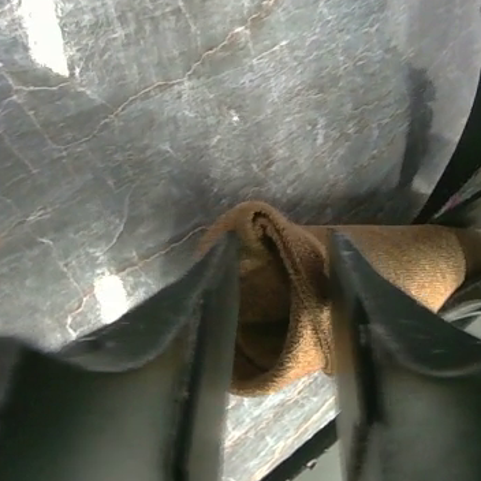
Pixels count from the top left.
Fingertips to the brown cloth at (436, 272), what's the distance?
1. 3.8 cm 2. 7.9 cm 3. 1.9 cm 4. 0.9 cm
2.
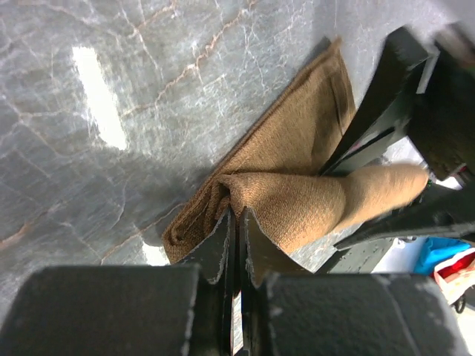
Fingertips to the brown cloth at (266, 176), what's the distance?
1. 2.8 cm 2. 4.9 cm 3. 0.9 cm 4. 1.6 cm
1.
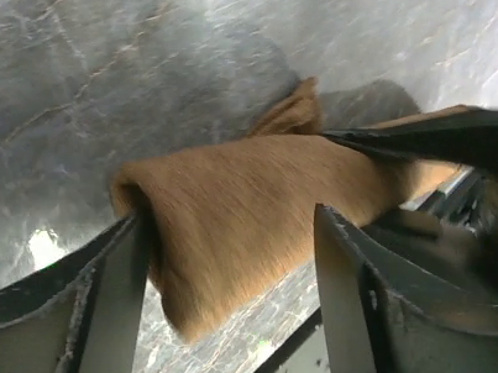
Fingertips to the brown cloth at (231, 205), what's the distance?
0.5 cm
